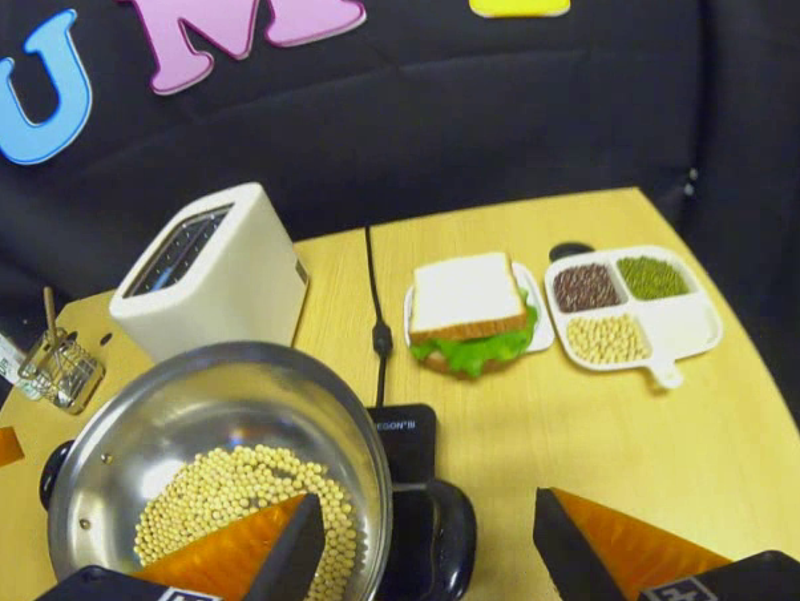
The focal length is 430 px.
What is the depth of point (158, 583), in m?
0.071
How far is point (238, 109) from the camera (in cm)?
53.8
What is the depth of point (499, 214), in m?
0.546
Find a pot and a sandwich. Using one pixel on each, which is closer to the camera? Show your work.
Pot: pixel (239, 394), depth ≈ 27.5 cm
Sandwich: pixel (476, 317), depth ≈ 34.4 cm
Comparison: 27.5 < 34.4
Answer: pot
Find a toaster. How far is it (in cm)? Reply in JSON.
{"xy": [210, 290], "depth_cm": 32.3}
